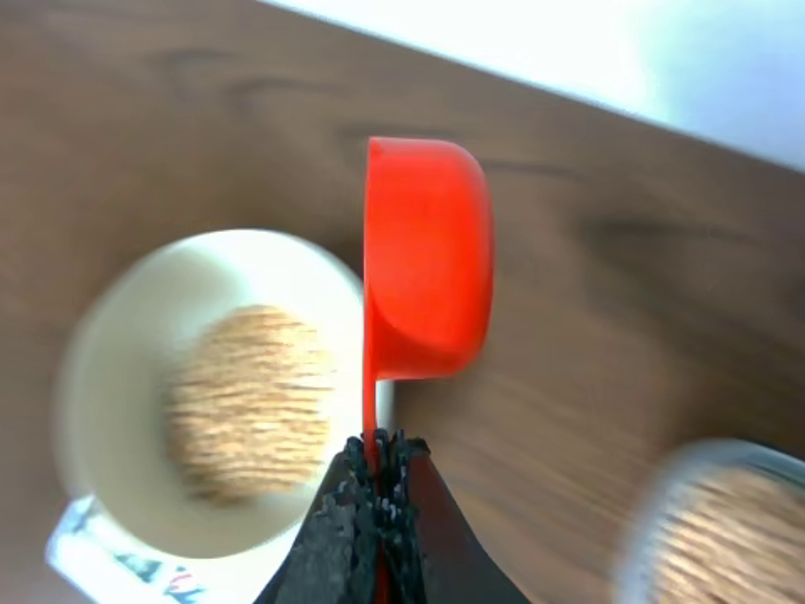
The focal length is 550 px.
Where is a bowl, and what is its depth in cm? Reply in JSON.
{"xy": [220, 270], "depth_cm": 32.3}
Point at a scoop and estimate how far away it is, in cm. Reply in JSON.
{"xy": [428, 220], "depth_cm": 10.9}
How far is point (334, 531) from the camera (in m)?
0.071
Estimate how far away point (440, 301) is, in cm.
10.7
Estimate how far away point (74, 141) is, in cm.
48.5
